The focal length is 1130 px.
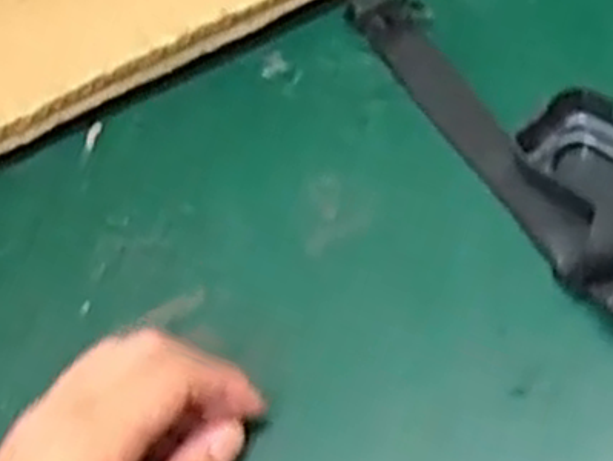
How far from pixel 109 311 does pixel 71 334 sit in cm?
1.9

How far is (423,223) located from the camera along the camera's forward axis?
51.1 centimetres

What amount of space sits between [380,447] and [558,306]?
9.8 centimetres

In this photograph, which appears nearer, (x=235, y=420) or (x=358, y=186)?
(x=235, y=420)

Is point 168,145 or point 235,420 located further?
point 168,145

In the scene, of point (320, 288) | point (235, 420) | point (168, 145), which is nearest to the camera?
point (235, 420)

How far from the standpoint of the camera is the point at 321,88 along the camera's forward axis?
1.857ft

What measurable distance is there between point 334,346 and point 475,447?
76mm

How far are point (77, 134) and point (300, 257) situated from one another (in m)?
0.135

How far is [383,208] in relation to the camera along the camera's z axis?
522mm

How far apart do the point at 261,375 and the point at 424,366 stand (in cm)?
6.9

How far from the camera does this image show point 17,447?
0.420 metres

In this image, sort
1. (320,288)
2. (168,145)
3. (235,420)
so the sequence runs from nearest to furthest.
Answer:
(235,420) < (320,288) < (168,145)

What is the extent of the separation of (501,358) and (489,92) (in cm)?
14.6

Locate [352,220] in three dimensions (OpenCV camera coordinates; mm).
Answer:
(21, -5, 520)

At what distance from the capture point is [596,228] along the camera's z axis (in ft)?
1.481

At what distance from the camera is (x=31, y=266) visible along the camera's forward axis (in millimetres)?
531

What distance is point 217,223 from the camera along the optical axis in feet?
1.741

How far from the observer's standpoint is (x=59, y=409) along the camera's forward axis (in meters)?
0.424

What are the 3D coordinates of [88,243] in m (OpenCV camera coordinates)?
(-0.101, 0.006, 0.533)

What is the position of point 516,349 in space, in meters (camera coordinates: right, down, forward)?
(0.088, 0.050, 0.470)

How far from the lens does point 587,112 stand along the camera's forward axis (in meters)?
0.510
